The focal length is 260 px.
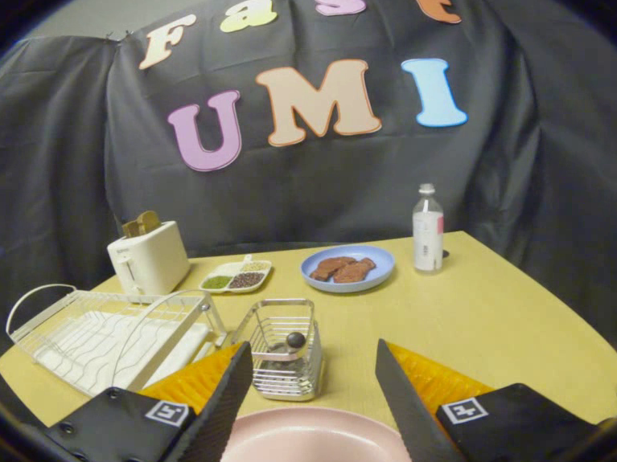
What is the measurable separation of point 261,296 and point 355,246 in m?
0.260

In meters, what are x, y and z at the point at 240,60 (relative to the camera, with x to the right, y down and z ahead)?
(-0.245, -0.692, 0.715)

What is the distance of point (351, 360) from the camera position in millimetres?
297

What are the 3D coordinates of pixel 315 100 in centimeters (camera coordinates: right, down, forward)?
(1.9, -47.4, 73.4)

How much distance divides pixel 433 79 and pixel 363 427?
3.232ft

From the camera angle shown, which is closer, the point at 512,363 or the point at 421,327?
the point at 512,363

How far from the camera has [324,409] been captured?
0.197 m

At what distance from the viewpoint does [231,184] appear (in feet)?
2.791

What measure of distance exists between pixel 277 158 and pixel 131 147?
632mm

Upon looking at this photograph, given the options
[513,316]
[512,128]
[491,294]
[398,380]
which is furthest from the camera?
[512,128]

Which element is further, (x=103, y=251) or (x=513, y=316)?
(x=103, y=251)

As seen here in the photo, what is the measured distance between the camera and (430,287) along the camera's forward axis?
1.449ft

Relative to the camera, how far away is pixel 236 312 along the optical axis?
457mm

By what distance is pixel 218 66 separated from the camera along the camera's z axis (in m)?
0.727

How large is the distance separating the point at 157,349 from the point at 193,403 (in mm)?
227

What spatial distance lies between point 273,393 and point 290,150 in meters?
0.746

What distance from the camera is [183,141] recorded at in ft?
2.700

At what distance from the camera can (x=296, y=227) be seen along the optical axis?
87.0 cm

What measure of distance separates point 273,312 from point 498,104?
0.980 meters

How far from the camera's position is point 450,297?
39.2cm

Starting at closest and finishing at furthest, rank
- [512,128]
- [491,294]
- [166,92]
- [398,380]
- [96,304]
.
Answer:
1. [398,380]
2. [491,294]
3. [96,304]
4. [512,128]
5. [166,92]

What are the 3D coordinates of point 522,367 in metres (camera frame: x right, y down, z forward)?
(0.256, 0.184, 0.191)

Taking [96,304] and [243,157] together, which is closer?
[96,304]
